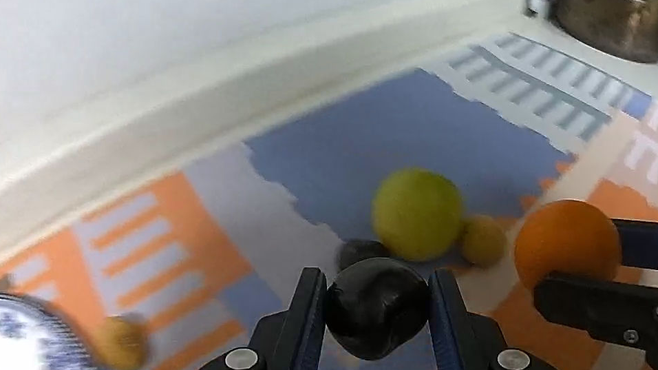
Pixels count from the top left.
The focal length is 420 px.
Would the gripper need to open wider for the large yellow-green fruit near x=417, y=207 than for the steel pot near x=620, y=14?
no
Would pulling the steel pot near x=620, y=14 to the right bring it closer to the centre of the photo?
no
